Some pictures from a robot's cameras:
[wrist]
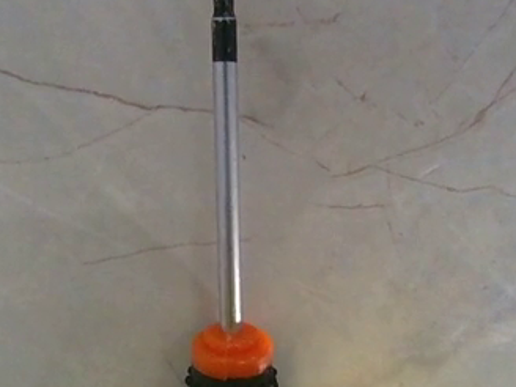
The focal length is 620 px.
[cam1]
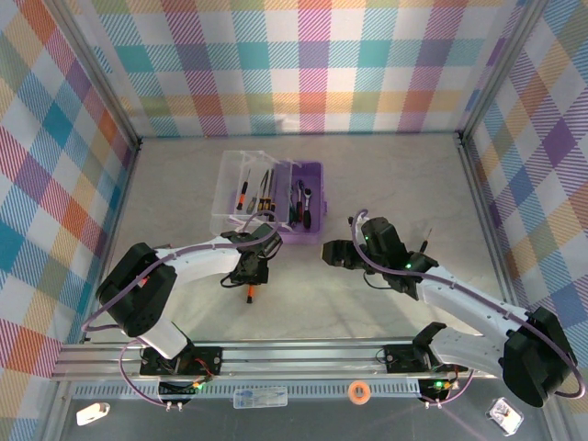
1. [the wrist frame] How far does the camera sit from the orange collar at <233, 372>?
approx. 82 mm
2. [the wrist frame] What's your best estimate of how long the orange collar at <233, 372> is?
approx. 11 mm
